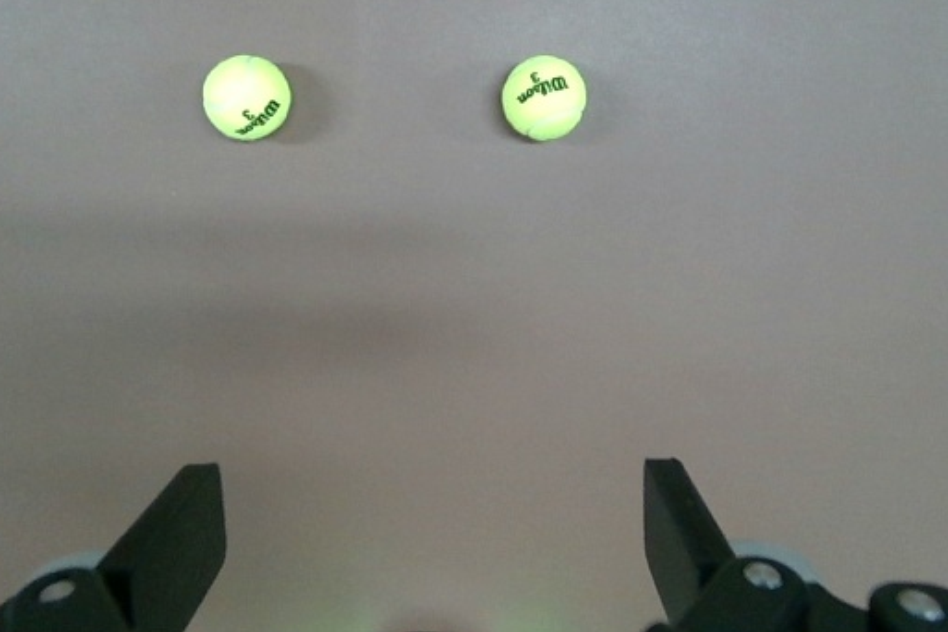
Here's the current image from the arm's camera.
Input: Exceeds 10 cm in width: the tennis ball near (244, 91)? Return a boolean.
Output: False
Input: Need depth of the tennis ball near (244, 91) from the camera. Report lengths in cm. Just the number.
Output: 55.0
